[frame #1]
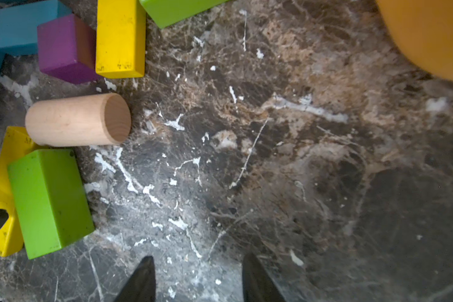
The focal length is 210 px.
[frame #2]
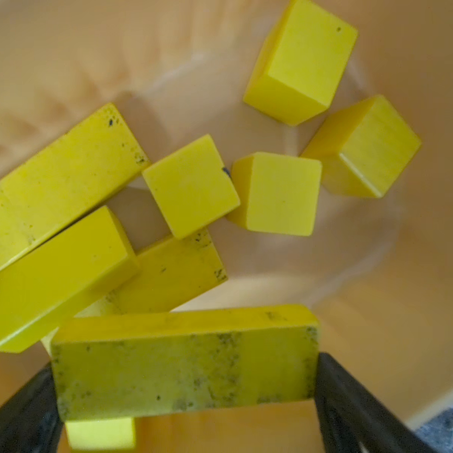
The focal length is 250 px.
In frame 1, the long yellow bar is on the left.
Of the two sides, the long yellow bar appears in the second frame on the left.
